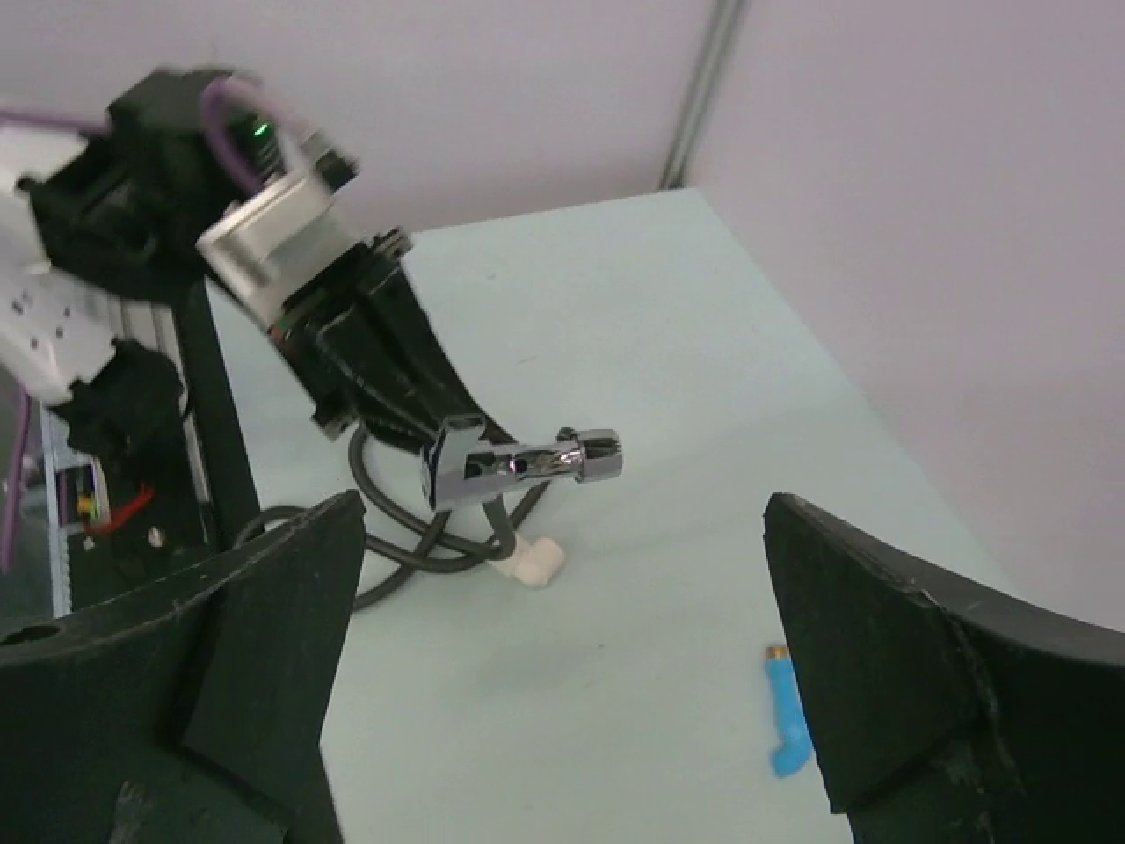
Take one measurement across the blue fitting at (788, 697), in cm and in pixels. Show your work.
Physical size ≈ 10.3 cm
Edge pixels: (785, 648), (793, 773)
Size in pixels = sqrt((793 - 785)^2 + (773 - 648)^2) = 125 px
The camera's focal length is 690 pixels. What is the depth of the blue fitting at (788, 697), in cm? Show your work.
Depth = focal length * physical size / size in pixels = 690 * 10.3 / 125 = 56.9 cm
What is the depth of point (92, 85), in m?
0.657
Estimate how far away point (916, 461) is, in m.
0.801
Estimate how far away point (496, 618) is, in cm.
62.0
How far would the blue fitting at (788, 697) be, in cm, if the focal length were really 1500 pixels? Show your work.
Depth = focal length * physical size / size in pixels = 1500 * 10.3 / 125 = 123.6 cm
